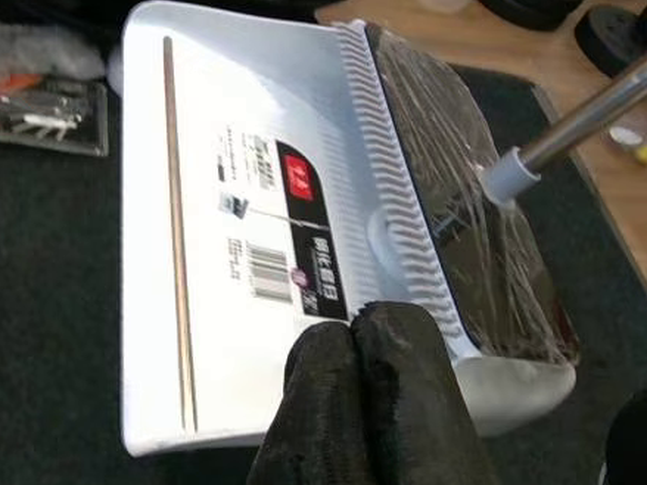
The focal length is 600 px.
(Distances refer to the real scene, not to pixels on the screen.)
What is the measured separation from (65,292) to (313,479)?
462 millimetres

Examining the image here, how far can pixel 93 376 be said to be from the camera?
44.6cm

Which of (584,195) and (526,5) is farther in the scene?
(526,5)

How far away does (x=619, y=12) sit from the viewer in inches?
42.40

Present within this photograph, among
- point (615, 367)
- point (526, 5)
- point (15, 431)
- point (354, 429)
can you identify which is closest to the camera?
point (354, 429)

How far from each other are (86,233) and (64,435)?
0.566 feet

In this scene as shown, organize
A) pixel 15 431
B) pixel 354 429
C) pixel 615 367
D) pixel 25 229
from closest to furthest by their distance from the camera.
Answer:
1. pixel 354 429
2. pixel 15 431
3. pixel 25 229
4. pixel 615 367

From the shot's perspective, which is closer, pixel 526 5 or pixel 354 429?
pixel 354 429

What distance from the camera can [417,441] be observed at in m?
0.06

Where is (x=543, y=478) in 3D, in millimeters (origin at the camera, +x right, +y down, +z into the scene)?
(189, 203, 515)

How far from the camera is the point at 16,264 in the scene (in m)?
0.48

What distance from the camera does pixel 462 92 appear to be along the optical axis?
366 millimetres

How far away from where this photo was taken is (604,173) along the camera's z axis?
33.38 inches

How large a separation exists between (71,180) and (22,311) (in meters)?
0.14

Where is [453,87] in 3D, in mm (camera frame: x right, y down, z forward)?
(79, -93, 362)

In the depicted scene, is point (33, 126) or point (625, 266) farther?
point (625, 266)

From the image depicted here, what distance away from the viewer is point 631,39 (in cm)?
103.0

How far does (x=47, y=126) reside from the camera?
1.801ft

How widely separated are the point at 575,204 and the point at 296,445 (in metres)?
0.79

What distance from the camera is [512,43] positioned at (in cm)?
96.4

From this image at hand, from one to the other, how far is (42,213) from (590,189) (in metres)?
0.67

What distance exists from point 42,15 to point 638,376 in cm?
69.1

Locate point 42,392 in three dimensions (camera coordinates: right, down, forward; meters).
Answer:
(-0.202, 0.108, 0.430)
